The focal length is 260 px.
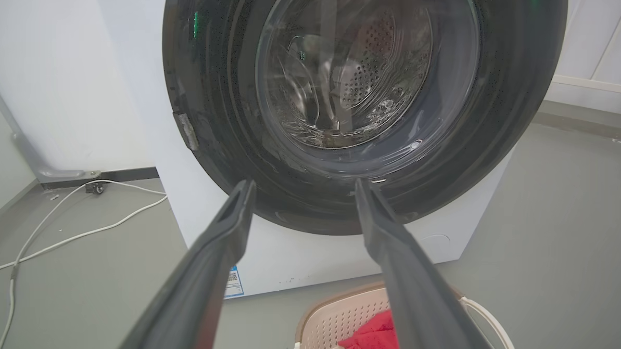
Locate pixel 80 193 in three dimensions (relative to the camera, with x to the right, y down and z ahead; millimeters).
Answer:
(-907, 75, 982)

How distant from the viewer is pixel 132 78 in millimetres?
292

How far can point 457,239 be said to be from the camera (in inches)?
23.53

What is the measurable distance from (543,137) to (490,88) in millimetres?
1230

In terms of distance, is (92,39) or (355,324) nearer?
(355,324)

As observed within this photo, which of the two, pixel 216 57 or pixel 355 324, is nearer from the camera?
pixel 216 57

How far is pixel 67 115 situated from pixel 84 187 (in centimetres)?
29.9

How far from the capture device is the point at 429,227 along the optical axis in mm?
550

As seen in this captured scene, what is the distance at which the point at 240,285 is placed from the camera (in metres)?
0.550

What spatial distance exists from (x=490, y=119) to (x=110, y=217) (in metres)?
1.101

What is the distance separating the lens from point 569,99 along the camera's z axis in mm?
1307

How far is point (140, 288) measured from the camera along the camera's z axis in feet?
2.100

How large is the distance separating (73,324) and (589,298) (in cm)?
120.3

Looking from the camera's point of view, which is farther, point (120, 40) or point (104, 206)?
point (104, 206)

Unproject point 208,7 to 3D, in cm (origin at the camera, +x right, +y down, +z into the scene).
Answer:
(-10.2, -16.8, 25.0)

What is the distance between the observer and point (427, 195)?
431 millimetres

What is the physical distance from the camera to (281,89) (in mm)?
361
